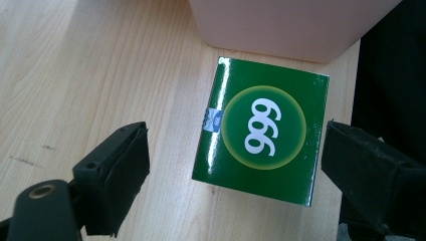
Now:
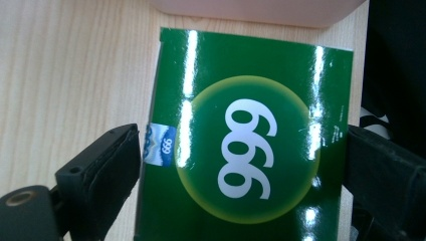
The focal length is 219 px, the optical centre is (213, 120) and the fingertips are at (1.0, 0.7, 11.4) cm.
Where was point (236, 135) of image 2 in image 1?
[257, 118]
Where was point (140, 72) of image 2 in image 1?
[190, 84]
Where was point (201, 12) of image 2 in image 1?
[237, 47]
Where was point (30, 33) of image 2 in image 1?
[120, 54]
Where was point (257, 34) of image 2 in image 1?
[275, 64]
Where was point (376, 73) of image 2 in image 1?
[367, 100]
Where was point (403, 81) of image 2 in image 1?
[388, 107]
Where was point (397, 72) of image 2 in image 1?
[383, 100]
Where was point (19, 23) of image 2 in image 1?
[114, 47]
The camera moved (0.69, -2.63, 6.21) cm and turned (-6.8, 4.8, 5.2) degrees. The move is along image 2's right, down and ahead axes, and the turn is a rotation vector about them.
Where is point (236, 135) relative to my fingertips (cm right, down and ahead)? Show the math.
Match in image 1: (257, 118)
Lens distortion: small
Without the rotation = (257, 118) rotated by (6.8, -4.8, -5.2) degrees = (237, 89)
Parallax in y = 89 − 135 = -46 px
Pixels from centre = 89 − 120 = -31 px
Depth = (focal length × move down − pixels from centre × move ahead) / parallax = (219 × (-2.63) − (-31) × 6.21) / (-46) = (-575.97 − (-192.51)) / (-46) = -383.46 / (-46) = 8.3 cm
Right of the camera = (x − centre x) × depth / focal length = (236 − 213) × 8.3 / 219 = 0.9 cm
Down from the camera = (y − centre y) × depth / focal length = (135 − 120) × 8.3 / 219 = 0.6 cm
Offset = (right, down, depth) − fingertips = (0.9, 0.6, 8.3) − (1.0, 0.7, 11.4) = (-0.1, -0.1, -3.1) cm
Would closing now pinch that exact spot? maybe
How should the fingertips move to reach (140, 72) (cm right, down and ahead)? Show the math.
Match in image 1: (190, 84)
Lens distortion: small
Without the rotation = (190, 84) rotated by (6.8, -4.8, -5.2) degrees = (166, 59)
Parallax in x = 166 − 140 = 26 px
Pixels from centre = 166 − 213 = -47 px
Depth = (focal length × move right − pixels from centre × move ahead) / parallax = (219 × 0.69 − (-47) × 6.21) / 26 = (151.11 − (-291.87)) / 26 = 442.98 / 26 = 17.0 cm
Right of the camera = (x − centre x) × depth / focal length = (140 − 213) × 17.0 / 219 = -5.7 cm
Down from the camera = (y − centre y) × depth / focal length = (72 − 120) × 17.0 / 219 = -3.7 cm
Offset = (right, down, depth) − fingertips = (-5.7, -3.7, 17.0) − (1.0, 0.7, 11.4) = (-6.7, -4.4, 5.6) cm
Would closing now pinch that exact spot? no
